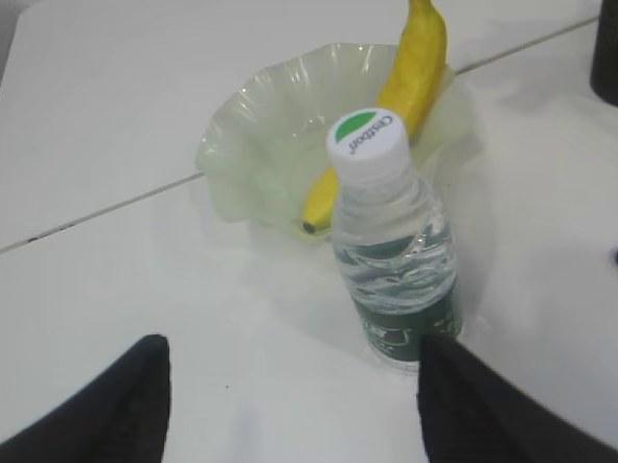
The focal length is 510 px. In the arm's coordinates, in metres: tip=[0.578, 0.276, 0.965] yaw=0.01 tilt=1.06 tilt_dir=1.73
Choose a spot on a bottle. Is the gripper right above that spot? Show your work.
Bottle: pixel (391, 229)
Going straight down, the gripper lands: below the picture
Offset right in the picture: about 0.027 m
Offset up in the picture: about 0.093 m
Picture right, in the arm's axes = (cos(yaw), sin(yaw)) = (cos(0.01), sin(0.01)) = (1.000, 0.010)
Picture up, in the arm's axes = (-sin(yaw), cos(yaw)) = (-0.010, 1.000)
Move = offset right * picture right + offset up * picture up = 0.027 * (1.000, 0.010) + 0.093 * (-0.010, 1.000) = (0.026, 0.093) m
Goal = tip + move = (0.578, 0.276) + (0.026, 0.093) = (0.604, 0.369) m
Distance to move = sqrt(0.026^2 + 0.093^2) = 0.097 m
Lined up (within 0.02 m)? 0.097 >= 0.02, so no
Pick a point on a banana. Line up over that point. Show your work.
Banana: pixel (410, 89)
Going straight down, the gripper lands: below the picture
Offset right in the picture: about 0.057 m
Offset up in the picture: about 0.286 m
Picture right, in the arm's axes = (cos(yaw), sin(yaw)) = (cos(0.01), sin(0.01)) = (1.000, 0.010)
Picture up, in the arm's axes = (-sin(yaw), cos(yaw)) = (-0.010, 1.000)
Move = offset right * picture right + offset up * picture up = 0.057 * (1.000, 0.010) + 0.286 * (-0.010, 1.000) = (0.054, 0.287) m
Goal = tip + move = (0.578, 0.276) + (0.054, 0.287) = (0.632, 0.563) m
Distance to move = sqrt(0.054^2 + 0.287^2) = 0.292 m
Lined up before the move (within 0.02 m)? 0.292 >= 0.02, so no
